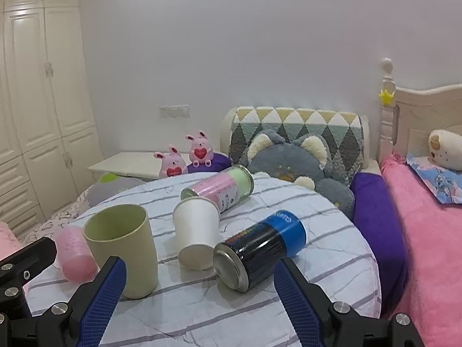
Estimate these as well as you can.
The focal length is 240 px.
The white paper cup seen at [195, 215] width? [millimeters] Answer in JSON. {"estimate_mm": 57}
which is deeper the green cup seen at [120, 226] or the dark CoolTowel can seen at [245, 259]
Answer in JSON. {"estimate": "green cup"}
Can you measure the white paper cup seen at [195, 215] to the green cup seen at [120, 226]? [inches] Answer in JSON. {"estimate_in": 3.9}
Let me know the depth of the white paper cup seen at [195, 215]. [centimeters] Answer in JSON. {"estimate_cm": 31.9}
